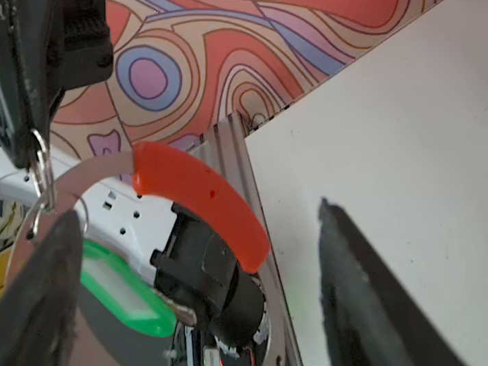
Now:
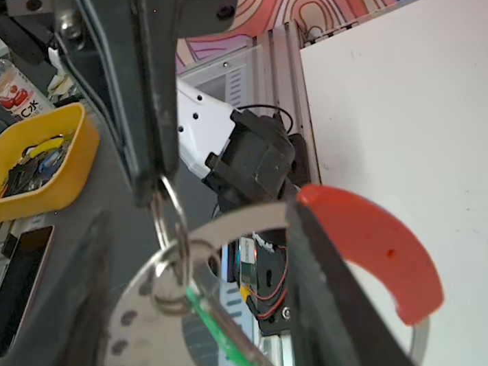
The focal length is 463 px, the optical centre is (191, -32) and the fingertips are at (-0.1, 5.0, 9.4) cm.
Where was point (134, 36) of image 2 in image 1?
[11, 49]
